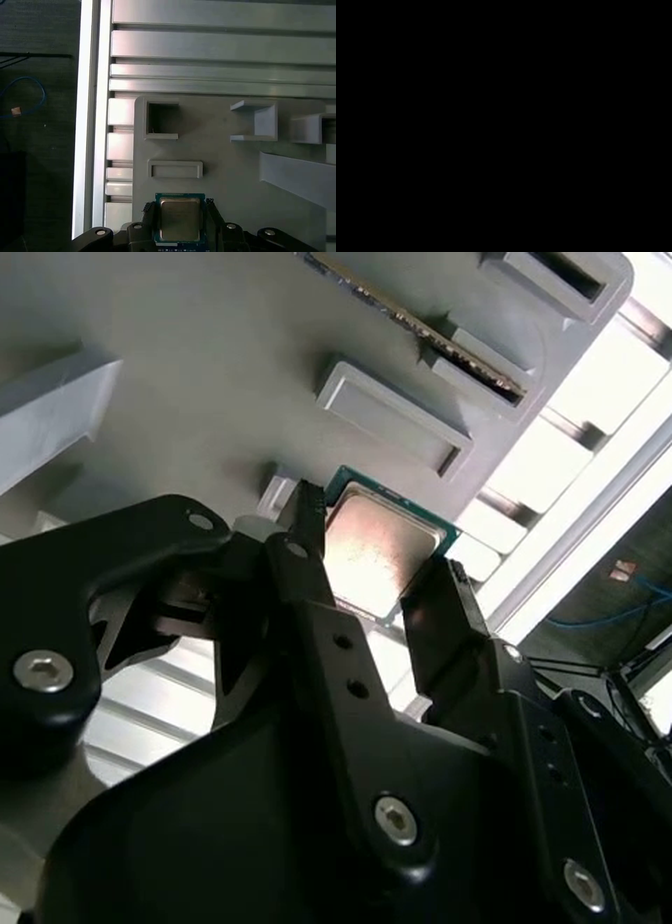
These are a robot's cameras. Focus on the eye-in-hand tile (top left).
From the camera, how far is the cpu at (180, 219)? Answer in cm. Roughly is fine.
Depth: 15 cm.

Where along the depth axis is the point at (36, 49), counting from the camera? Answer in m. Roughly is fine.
Somewhere near 1.11 m.

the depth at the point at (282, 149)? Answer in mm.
Depth: 233 mm.

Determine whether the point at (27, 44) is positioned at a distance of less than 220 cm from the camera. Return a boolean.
True

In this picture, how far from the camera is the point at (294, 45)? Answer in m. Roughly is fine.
It's about 0.24 m away.

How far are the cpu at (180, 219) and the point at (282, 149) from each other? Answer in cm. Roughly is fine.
Around 15 cm.

